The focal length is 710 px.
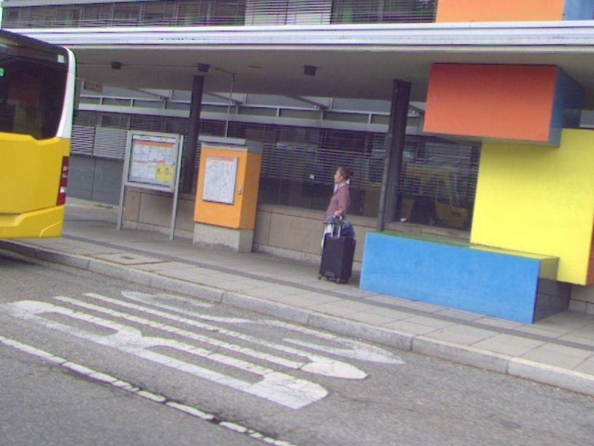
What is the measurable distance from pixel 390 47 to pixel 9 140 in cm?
520

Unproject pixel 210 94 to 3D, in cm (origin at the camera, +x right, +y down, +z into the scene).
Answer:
(-217, -311, 1792)

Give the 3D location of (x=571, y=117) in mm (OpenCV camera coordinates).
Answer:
(3892, -1441, 9992)

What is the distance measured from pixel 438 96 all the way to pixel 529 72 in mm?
1288

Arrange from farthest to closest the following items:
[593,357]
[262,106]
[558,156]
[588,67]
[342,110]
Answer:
[262,106] → [342,110] → [558,156] → [588,67] → [593,357]

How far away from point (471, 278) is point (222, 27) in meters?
5.85

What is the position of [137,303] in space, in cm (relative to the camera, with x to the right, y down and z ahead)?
(-185, 90, 840)

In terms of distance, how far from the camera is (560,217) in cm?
972

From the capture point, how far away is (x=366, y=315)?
8383 millimetres

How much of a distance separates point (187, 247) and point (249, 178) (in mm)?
1690

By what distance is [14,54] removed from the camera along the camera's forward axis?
956 centimetres

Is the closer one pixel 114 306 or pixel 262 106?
pixel 114 306

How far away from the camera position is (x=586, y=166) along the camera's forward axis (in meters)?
9.53

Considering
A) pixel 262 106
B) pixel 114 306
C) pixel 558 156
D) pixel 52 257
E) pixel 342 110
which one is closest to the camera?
pixel 114 306

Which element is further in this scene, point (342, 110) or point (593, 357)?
point (342, 110)

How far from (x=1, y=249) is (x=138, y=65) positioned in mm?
4695

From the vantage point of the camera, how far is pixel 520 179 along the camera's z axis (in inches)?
395

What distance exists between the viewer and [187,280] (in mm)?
9516

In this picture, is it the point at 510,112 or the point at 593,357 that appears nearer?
the point at 593,357

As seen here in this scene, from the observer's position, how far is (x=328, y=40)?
1020 cm

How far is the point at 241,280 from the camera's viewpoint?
32.6ft

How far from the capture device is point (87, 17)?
22595mm

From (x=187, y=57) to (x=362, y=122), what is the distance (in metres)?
9.11
